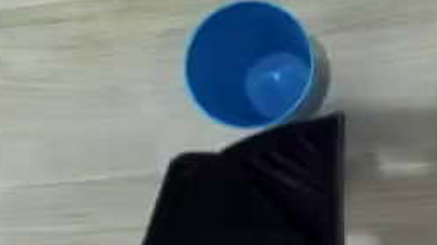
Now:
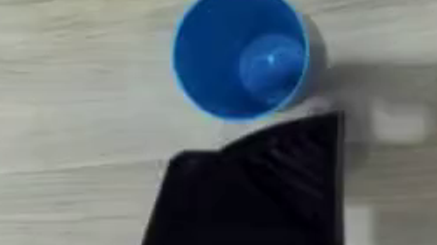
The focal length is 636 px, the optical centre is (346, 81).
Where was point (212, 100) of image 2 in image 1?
[221, 111]
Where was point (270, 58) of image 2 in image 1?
[276, 76]
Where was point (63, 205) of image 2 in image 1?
[74, 217]
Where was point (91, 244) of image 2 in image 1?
out of view
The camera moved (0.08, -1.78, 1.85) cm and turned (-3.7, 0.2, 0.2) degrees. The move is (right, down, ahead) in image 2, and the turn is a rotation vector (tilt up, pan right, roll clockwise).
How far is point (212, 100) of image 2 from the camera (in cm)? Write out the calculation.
Same point in image 1: (221, 111)
Lens distortion: small
With the camera's turn undone = (221, 111) rotated by (3.7, -0.2, -0.2) degrees = (219, 70)
Shift in y = 70 - 100 = -30 px
Pixels from centre = 70 - 81 = -11 px
Depth = (focal length * move down - pixels from centre * move ahead) / shift = (636 * (-1.78) - (-11) * 1.85) / (-30) = (-1132.08 - (-20.35)) / (-30) = -1111.73 / (-30) = 37.1 cm
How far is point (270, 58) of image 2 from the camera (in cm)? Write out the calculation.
Same point in image 1: (276, 76)
Lens distortion: small
With the camera's turn undone = (276, 76) rotated by (3.7, -0.2, -0.2) degrees = (273, 35)
Shift in y = 35 - 58 = -23 px
Pixels from centre = 35 - 81 = -46 px
Depth = (focal length * move down - pixels from centre * move ahead) / shift = (636 * (-1.78) - (-46) * 1.85) / (-23) = (-1132.08 - (-85.1)) / (-23) = -1046.98 / (-23) = 45.5 cm
